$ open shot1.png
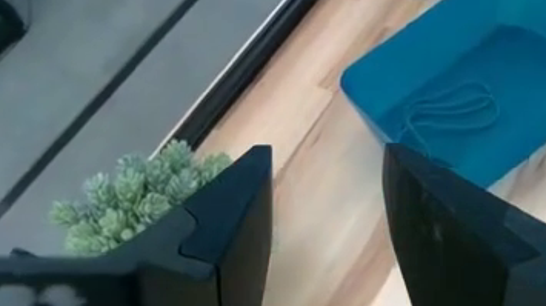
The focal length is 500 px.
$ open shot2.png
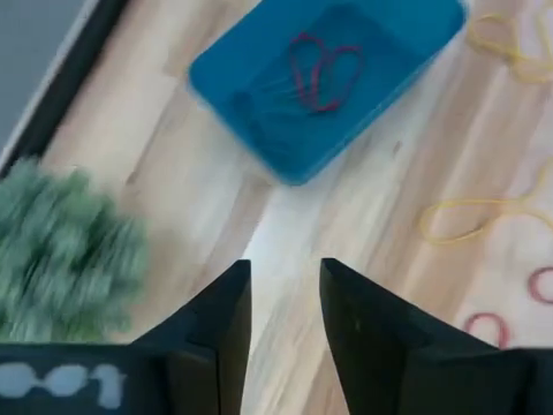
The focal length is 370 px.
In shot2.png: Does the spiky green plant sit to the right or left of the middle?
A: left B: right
A
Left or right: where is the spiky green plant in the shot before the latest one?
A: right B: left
B
